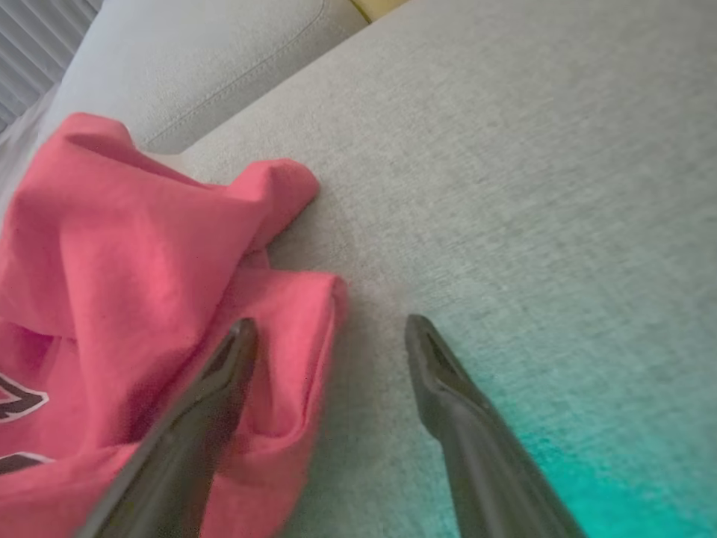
Is the surface at <192, 72> nearer to the camera than the surface at <4, 353>, or the other way round? Tell me briefly.
The surface at <4, 353> is in front.
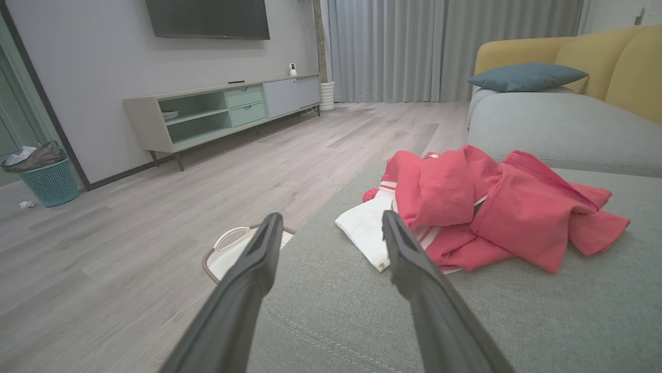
Is the surface at <130, 61> nearer to the camera than the surface at <287, 316>, or the other way round? Tell me briefly.
The surface at <287, 316> is in front.
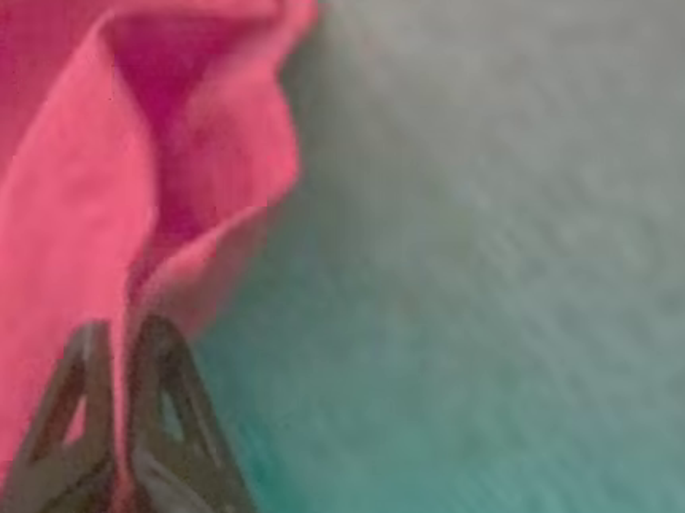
Is the surface at <626, 23> nearer to the camera than the surface at <634, 437>, or the other way round? Tell me briefly.
The surface at <634, 437> is in front.
